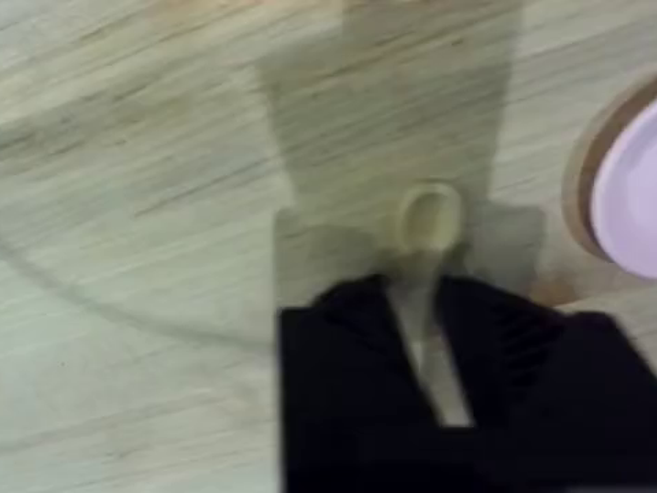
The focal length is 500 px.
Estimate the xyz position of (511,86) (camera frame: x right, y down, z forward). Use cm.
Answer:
(6.2, -5.4, 17.5)

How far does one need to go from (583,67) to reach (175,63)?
5.37 inches

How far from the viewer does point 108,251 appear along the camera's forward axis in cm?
19.2

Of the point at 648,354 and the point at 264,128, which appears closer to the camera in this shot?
the point at 264,128

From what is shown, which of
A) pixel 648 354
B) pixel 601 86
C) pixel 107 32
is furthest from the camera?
pixel 648 354

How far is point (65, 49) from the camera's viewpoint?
0.520 feet

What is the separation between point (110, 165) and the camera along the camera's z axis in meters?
0.177

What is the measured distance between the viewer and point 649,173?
0.189 metres

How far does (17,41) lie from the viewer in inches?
6.14

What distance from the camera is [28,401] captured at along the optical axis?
223 mm

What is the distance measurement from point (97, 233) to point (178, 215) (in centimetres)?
3.3

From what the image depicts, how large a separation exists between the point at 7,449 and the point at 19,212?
132mm

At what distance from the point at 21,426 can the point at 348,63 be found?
222 mm

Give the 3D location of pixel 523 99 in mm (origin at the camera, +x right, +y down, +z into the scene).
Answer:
(67, -51, 177)

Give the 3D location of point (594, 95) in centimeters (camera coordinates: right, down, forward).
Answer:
(9.1, -5.2, 17.8)

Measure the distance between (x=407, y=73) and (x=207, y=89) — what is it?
68mm

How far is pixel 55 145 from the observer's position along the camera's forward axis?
172mm

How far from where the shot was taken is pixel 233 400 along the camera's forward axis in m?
0.230

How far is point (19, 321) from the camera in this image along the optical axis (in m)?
0.204

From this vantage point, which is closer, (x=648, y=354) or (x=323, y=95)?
(x=323, y=95)

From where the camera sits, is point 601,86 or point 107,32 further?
point 601,86

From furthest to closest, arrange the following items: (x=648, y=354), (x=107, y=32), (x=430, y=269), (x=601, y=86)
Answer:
(x=648, y=354), (x=430, y=269), (x=601, y=86), (x=107, y=32)
